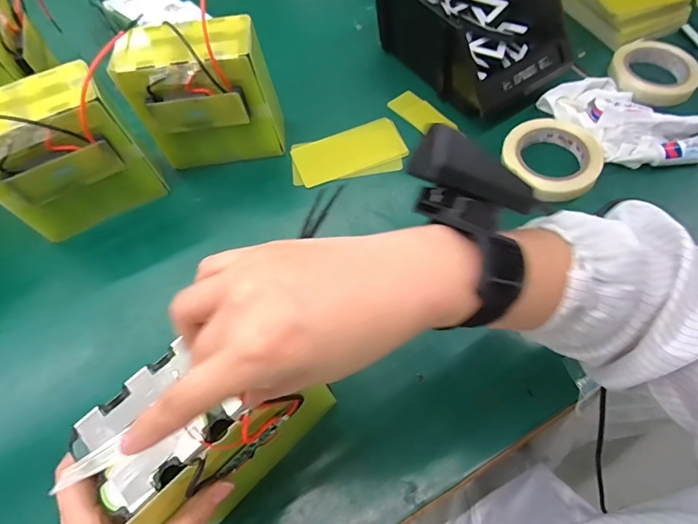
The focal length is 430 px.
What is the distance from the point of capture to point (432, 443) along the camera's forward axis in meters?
0.461

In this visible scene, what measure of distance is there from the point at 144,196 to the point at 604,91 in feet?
1.954

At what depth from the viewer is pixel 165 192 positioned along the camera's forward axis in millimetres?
560

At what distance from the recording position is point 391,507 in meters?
0.357

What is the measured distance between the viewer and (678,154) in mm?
476

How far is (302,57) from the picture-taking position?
0.817 meters

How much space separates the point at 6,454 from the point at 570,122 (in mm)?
689

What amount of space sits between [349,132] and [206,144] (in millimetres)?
176

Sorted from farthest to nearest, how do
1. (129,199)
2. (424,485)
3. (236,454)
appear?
1. (129,199)
2. (424,485)
3. (236,454)

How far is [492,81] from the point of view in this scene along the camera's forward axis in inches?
19.83

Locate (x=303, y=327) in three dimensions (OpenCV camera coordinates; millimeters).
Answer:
(-18, 27, 184)

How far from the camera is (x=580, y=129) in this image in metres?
0.505

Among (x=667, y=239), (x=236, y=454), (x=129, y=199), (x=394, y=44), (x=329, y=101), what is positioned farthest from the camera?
(x=329, y=101)

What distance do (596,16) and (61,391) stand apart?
80.8 centimetres

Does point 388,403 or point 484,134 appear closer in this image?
point 388,403

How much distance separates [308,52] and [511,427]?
2.325 ft

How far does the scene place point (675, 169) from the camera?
19.22 inches

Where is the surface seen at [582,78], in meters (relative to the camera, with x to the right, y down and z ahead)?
(0.315, -0.246, 0.554)

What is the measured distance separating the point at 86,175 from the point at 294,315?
0.397 meters

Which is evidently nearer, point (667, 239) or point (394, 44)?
point (667, 239)

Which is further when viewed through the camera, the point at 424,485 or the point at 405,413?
the point at 405,413

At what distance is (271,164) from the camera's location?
0.570 m

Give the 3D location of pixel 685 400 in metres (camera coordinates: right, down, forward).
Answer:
(0.218, 0.090, 0.261)
